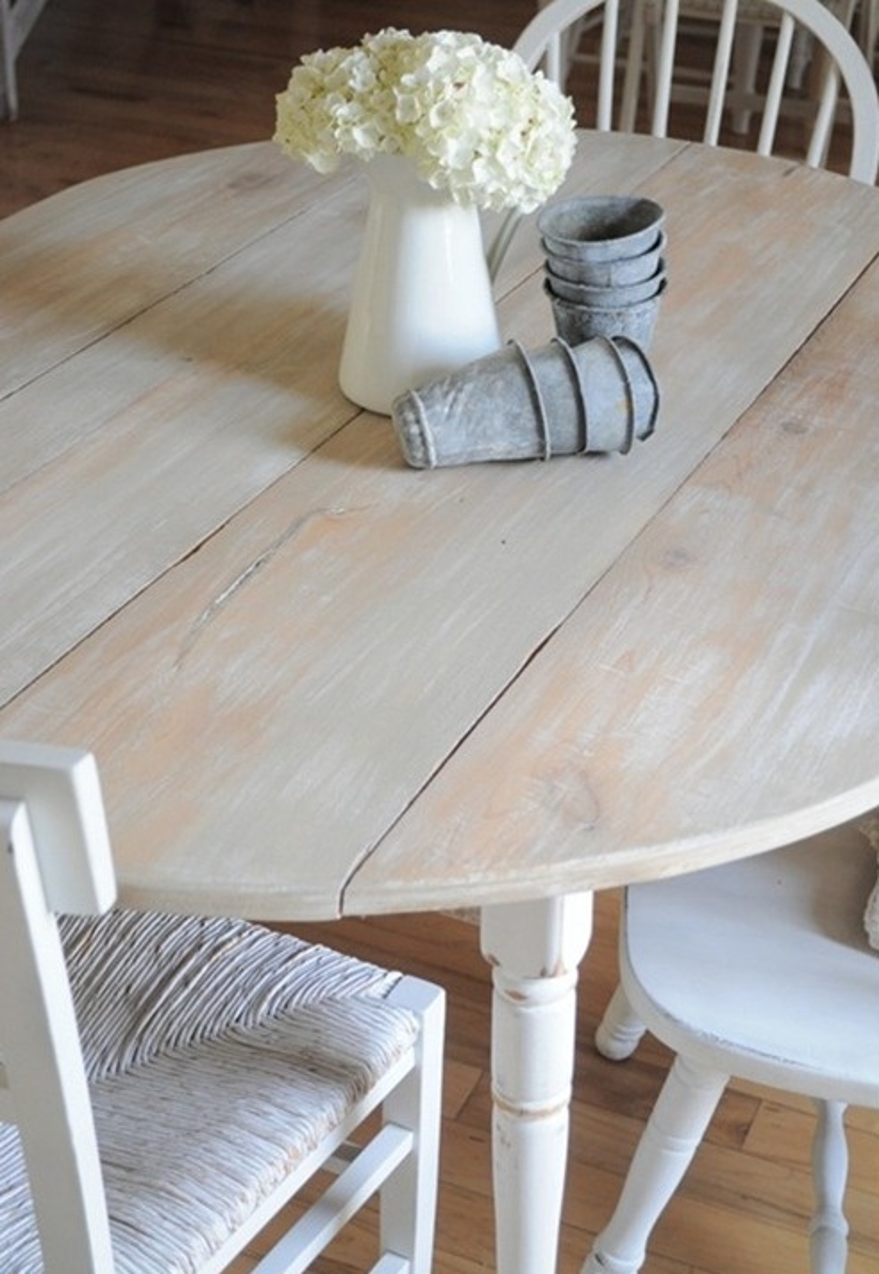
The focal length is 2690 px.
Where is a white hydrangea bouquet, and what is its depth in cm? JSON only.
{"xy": [435, 117], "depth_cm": 233.3}
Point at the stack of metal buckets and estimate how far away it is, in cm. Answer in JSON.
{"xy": [604, 267], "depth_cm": 246.5}
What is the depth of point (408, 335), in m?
2.50
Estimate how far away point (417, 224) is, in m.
2.46
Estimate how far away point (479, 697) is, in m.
2.18
